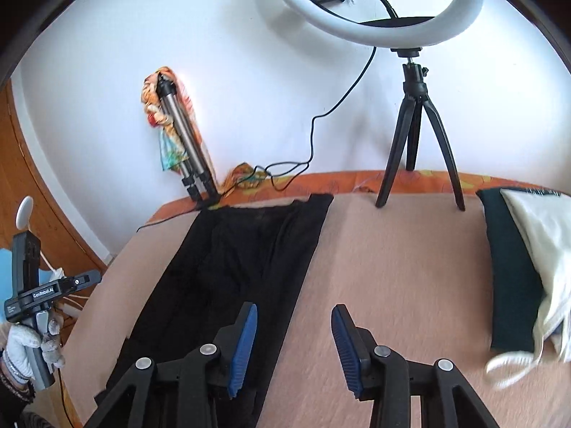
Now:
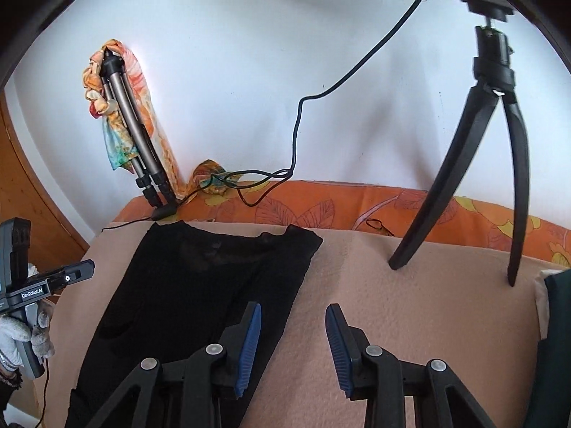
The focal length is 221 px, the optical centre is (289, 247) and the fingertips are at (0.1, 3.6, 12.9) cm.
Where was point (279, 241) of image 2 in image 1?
[304, 205]
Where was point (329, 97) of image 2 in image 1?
[330, 115]
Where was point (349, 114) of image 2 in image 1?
[343, 124]
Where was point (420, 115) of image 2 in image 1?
[385, 120]
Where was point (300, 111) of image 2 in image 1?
[312, 125]
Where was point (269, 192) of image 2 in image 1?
[293, 180]
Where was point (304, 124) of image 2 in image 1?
[315, 133]
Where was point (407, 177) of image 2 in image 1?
[382, 161]
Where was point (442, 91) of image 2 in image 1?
[397, 102]
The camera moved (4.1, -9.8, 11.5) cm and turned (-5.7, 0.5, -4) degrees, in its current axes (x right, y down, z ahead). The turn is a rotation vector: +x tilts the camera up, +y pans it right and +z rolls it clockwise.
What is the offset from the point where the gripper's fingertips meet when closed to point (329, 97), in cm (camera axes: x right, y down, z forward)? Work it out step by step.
Same point in image 1: (330, 115)
Lens distortion: too large to triangulate
Estimated depth ≈ 20.1 cm
Right of the camera ≈ 4.5 cm
Down from the camera ≈ -16.7 cm
From the fingertips = (right, down, depth) - fingertips = (4.5, -16.7, 20.1) - (0.1, 3.6, 12.9) = (4.4, -20.3, 7.2) cm
Between the fingers? no
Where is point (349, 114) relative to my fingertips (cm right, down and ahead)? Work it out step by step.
Same point in image 1: (343, 124)
Lens distortion: too large to triangulate
Estimated depth ≈ 21.1 cm
Right of the camera ≈ 6.9 cm
Down from the camera ≈ -15.1 cm
From the fingertips = (right, down, depth) - fingertips = (6.9, -15.1, 21.1) - (0.1, 3.6, 12.9) = (6.8, -18.7, 8.2) cm
Between the fingers? no
